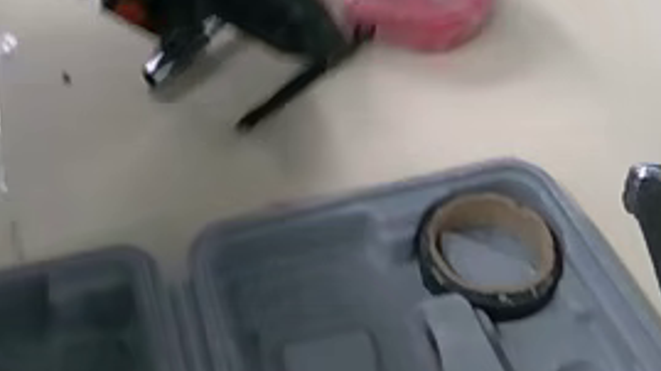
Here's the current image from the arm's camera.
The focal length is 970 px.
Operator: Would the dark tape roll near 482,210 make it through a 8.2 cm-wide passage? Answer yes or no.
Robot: yes
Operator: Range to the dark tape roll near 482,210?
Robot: 30.7 cm
